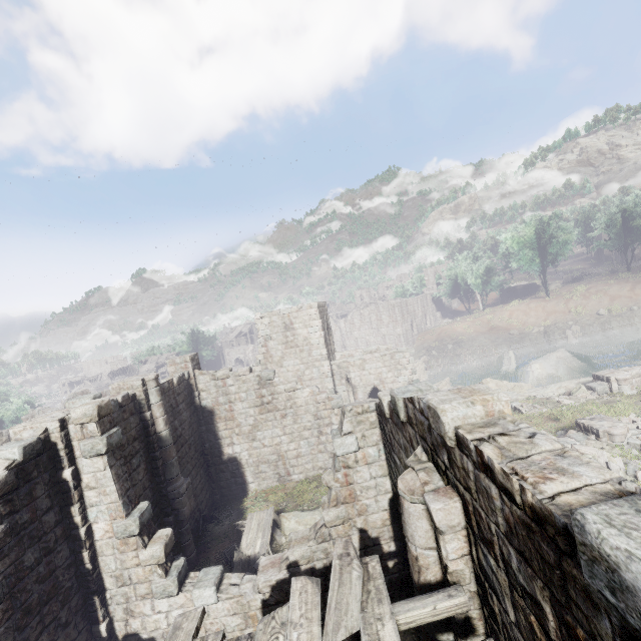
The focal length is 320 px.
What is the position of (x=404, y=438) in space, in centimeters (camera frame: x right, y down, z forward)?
(160, 225, 612)

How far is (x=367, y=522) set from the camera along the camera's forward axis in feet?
30.0

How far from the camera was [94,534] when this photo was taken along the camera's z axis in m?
8.94

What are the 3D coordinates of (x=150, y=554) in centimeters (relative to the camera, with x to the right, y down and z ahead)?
(-474, 653, 895)

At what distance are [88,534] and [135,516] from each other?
1.22m

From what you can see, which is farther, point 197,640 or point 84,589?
point 84,589

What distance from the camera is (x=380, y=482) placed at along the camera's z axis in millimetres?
9117

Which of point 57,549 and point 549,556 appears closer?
point 549,556

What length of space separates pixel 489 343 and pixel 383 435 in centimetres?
4210

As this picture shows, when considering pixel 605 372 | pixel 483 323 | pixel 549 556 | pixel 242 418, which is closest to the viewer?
pixel 549 556

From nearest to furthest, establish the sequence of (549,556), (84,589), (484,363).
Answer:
(549,556)
(84,589)
(484,363)

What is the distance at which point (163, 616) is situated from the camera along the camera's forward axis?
9016 millimetres

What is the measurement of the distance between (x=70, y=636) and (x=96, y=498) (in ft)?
10.1

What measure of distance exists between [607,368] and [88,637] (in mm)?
41129

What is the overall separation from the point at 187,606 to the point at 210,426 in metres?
9.69

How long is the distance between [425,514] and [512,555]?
1455mm

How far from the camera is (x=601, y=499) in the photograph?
6.79 ft

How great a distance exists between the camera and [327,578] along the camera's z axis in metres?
9.14

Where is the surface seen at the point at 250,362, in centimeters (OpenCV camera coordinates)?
(-1484, 886, 6831)

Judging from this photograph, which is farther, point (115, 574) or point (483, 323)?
point (483, 323)

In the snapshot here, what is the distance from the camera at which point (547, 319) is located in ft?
146

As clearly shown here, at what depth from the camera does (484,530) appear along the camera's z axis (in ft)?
10.6

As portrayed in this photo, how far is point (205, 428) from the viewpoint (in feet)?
59.0
